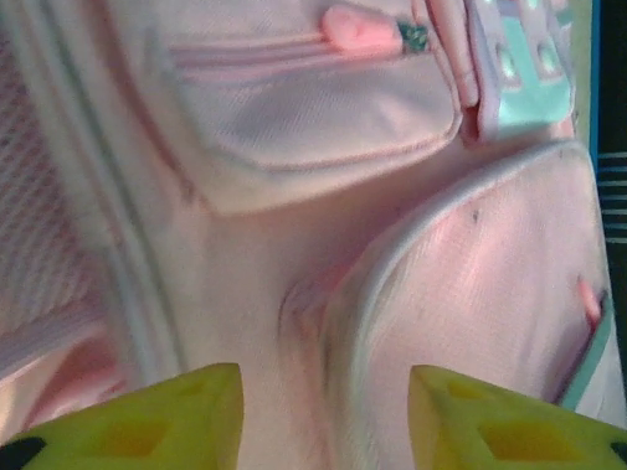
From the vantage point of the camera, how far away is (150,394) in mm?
78

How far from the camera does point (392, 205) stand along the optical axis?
0.166m

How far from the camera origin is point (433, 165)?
18.1cm

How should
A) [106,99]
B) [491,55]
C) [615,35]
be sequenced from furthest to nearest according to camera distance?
1. [615,35]
2. [491,55]
3. [106,99]

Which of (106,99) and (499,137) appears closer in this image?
(106,99)

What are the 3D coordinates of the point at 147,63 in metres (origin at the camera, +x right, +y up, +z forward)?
(-0.035, 0.036, 0.100)

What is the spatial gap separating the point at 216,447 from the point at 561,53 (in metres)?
0.277

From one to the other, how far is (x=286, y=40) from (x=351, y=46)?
0.079 ft

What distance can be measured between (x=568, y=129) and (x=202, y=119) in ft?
0.785

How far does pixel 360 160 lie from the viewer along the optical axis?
5.39 inches

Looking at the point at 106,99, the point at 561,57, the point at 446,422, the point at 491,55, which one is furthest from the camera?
the point at 561,57

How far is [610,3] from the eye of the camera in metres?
0.604

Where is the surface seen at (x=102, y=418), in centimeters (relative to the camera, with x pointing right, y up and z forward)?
(-3.1, -2.7, 7.1)

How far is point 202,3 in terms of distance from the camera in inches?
4.45

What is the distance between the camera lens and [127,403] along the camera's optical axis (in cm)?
7.5

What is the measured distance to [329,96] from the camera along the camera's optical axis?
0.443 feet

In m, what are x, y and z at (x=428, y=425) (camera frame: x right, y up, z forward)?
(0.019, -0.031, 0.080)

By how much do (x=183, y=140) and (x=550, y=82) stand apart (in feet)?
0.711

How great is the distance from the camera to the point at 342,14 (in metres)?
0.143

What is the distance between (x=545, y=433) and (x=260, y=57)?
104mm

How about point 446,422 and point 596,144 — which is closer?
point 446,422

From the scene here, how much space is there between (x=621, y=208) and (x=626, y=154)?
0.069 m

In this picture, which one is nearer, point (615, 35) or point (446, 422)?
point (446, 422)
